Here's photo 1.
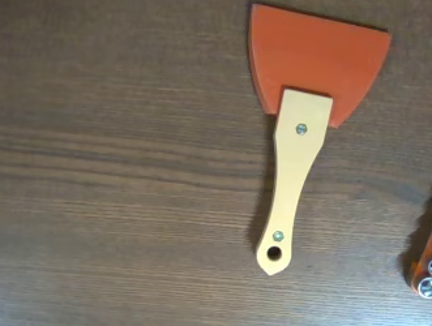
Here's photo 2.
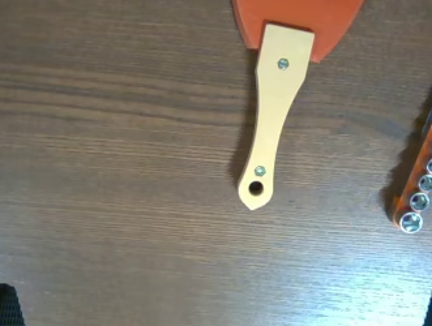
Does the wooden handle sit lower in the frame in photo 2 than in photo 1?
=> no
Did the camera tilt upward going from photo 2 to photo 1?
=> yes
